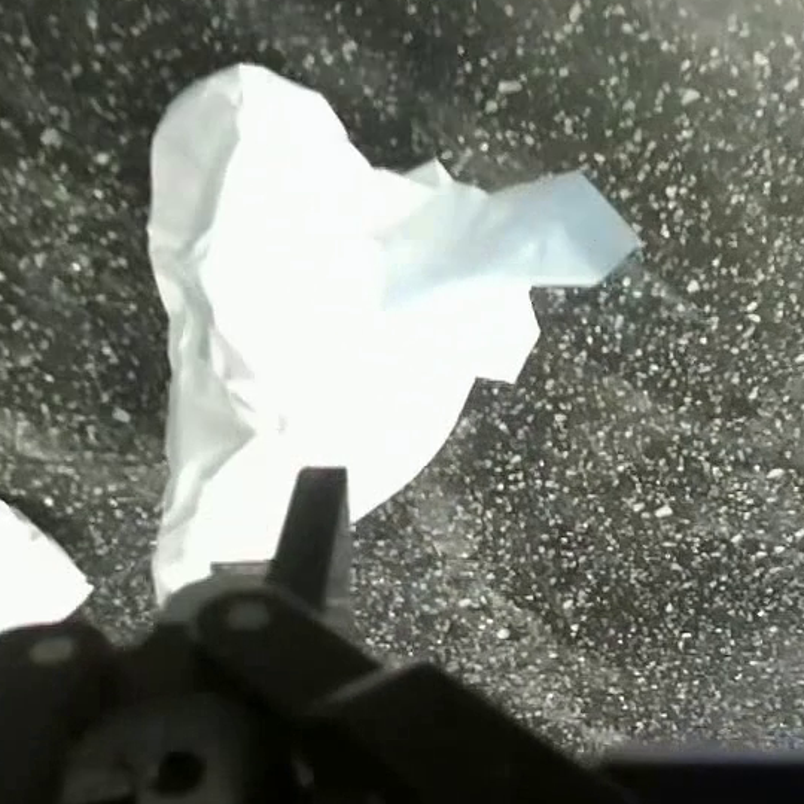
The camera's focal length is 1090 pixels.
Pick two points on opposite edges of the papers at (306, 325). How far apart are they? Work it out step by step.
True size ≈ 9.5 cm
Edge pixels: (150, 169), (435, 454)
Size in the image = √((435 - 150)² + (454 - 169)²) = 403 px
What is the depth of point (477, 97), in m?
0.254
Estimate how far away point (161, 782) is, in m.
0.113
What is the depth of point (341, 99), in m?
0.250
